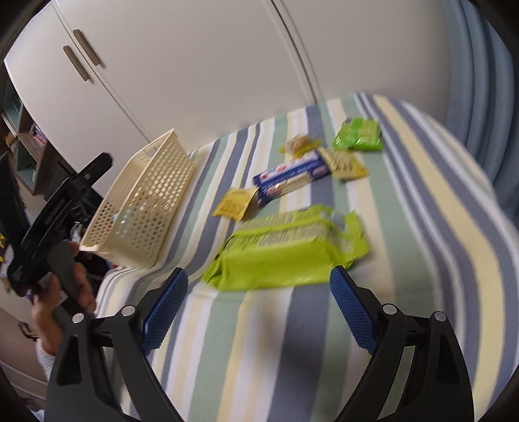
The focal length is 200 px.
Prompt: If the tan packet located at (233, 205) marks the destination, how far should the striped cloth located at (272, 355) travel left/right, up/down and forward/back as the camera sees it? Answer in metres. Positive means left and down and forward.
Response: 0.045, -0.114, 0.158

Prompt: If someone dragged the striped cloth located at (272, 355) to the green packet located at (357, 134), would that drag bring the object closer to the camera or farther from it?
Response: farther

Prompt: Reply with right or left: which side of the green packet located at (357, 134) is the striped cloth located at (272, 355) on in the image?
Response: left

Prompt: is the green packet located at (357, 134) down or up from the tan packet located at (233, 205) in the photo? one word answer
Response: up

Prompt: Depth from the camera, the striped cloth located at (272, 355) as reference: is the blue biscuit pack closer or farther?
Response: farther

